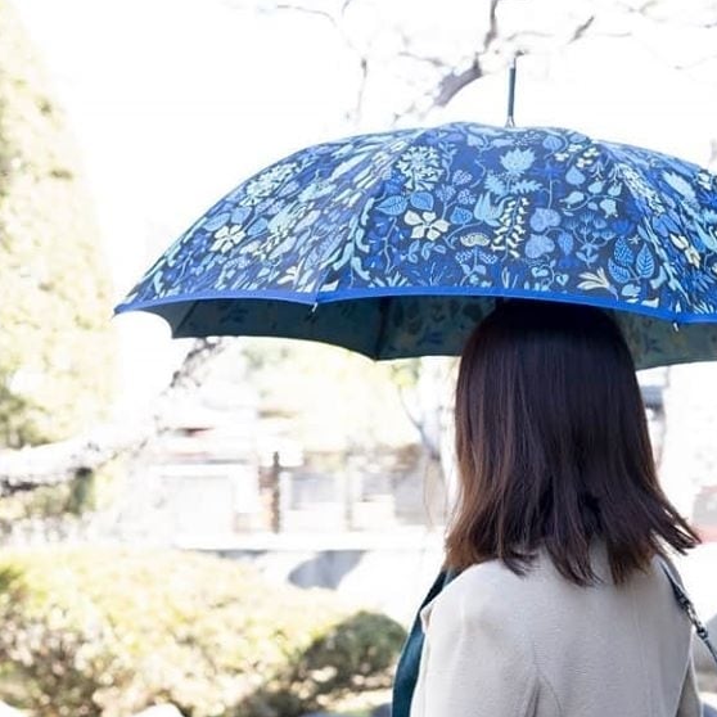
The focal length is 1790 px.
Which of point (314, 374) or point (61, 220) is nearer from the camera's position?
point (61, 220)

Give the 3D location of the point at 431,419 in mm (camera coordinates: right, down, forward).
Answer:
(625, 524, 15387)

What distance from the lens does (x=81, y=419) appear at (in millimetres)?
10004

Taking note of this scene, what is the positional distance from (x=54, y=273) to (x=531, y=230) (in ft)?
25.5

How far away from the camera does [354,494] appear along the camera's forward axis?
15752 mm

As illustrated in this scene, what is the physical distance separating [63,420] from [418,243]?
774cm

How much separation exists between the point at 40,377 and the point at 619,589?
7964 millimetres

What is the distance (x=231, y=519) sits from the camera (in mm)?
18123

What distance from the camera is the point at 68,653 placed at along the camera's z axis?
10.2 m

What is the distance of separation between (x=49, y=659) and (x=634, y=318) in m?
7.70

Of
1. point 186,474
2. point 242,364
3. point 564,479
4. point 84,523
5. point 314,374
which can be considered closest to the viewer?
point 564,479

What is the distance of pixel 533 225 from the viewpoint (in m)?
2.29

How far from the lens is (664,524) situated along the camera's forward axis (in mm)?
2030

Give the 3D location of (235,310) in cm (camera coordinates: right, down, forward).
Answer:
(-21, -8, 316)

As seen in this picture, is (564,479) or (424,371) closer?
(564,479)

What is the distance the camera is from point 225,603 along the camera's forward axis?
10453 millimetres

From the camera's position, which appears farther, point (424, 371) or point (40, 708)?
point (424, 371)

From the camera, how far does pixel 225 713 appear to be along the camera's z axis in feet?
33.6

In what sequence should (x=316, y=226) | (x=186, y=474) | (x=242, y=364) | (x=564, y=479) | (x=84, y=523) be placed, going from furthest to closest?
(x=242, y=364), (x=186, y=474), (x=84, y=523), (x=316, y=226), (x=564, y=479)

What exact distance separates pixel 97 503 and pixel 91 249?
1697 millimetres

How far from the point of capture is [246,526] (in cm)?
1676

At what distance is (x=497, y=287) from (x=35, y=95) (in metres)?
7.91

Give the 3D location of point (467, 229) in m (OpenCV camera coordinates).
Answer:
(0.14, -0.16, 2.30)
